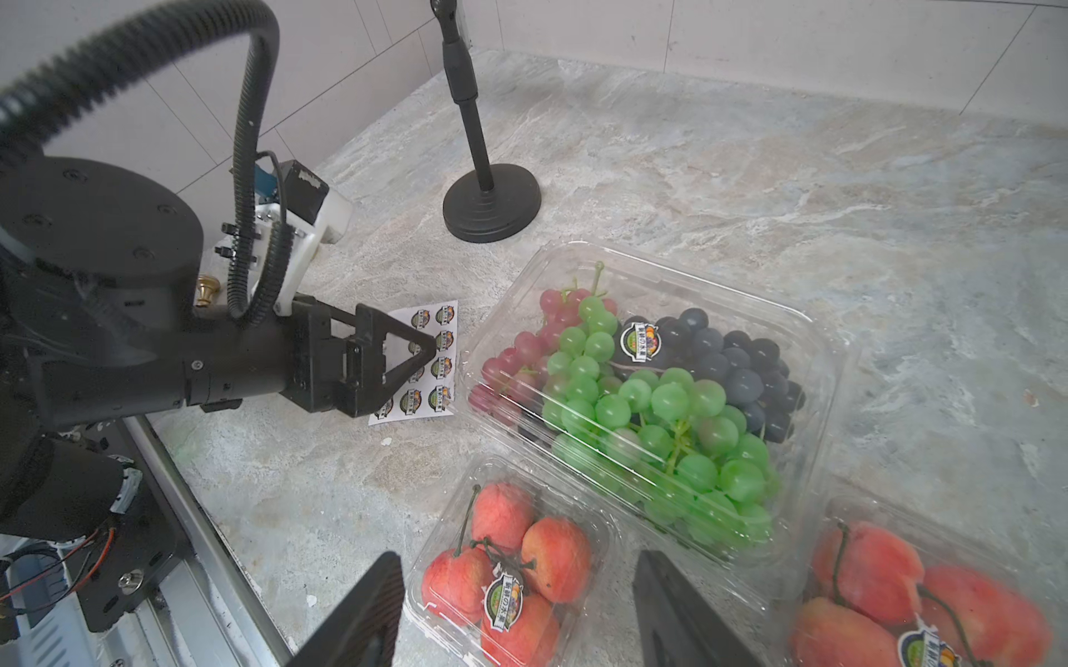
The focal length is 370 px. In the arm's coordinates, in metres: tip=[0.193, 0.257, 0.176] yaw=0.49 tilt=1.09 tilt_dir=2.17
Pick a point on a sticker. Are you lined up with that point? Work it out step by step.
Sticker: pixel (639, 341)
Where the gripper would land, going straight down: (568, 607)
Offset right in the image ≈ 0.054 m
Offset up in the image ≈ 0.116 m
Image right, in the arm's axes = (cos(yaw), sin(yaw)) = (cos(0.49), sin(0.49)) = (0.882, 0.471)
Image up, in the arm's axes = (-sin(yaw), cos(yaw)) = (-0.471, 0.882)
Move = offset right * image right + offset up * image up = 0.054 * (0.882, 0.471) + 0.116 * (-0.471, 0.882) = (-0.007, 0.128) m
Target = tip + move = (0.193, 0.257) + (-0.007, 0.128) = (0.186, 0.385) m
Length of the move = sqrt((-0.007)^2 + 0.128^2) = 0.128 m
Lined up (within 0.02 m)? 0.128 >= 0.02, so no
